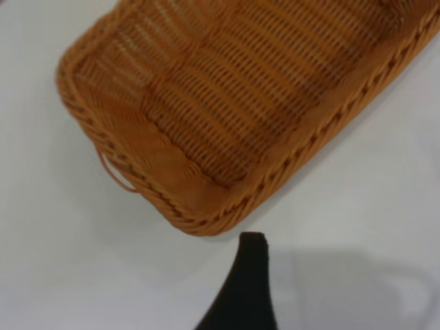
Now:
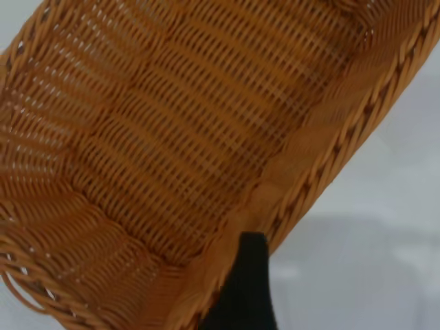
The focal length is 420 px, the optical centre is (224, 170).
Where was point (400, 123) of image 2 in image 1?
[417, 93]
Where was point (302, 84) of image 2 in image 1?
[340, 55]
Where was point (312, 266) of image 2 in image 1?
[332, 198]
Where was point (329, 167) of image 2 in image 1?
[356, 102]
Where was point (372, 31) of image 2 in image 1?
[401, 19]
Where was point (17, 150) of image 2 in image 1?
[113, 80]
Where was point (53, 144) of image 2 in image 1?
[137, 83]
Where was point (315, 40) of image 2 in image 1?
[355, 22]
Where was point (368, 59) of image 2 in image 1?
[396, 36]
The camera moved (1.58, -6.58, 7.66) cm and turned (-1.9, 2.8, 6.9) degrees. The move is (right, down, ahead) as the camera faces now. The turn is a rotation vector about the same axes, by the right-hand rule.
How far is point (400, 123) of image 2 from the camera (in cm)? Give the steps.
Same point in image 1: (417, 93)
Lens distortion: small
With the camera's turn undone = (417, 93) rotated by (1.9, -2.8, -6.9) degrees = (383, 59)
Shift in y = 59 - 123 = -64 px
Pixels from centre = 59 - 170 = -111 px
Depth = (focal length * move down - pixels from centre * move ahead) / shift = (420 * (-6.58) - (-111) * 7.66) / (-64) = (-2763.6 - (-850.26)) / (-64) = -1913.34 / (-64) = 29.9 cm
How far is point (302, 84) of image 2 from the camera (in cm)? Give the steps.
Same point in image 1: (340, 55)
Lens distortion: small
With the camera's turn undone = (340, 55) rotated by (1.9, -2.8, -6.9) degrees = (304, 29)
Shift in y = 29 - 84 = -55 px
Pixels from centre = 29 - 170 = -141 px
Depth = (focal length * move down - pixels from centre * move ahead) / shift = (420 * (-6.58) - (-141) * 7.66) / (-55) = (-2763.6 - (-1080.06)) / (-55) = -1683.54 / (-55) = 30.6 cm
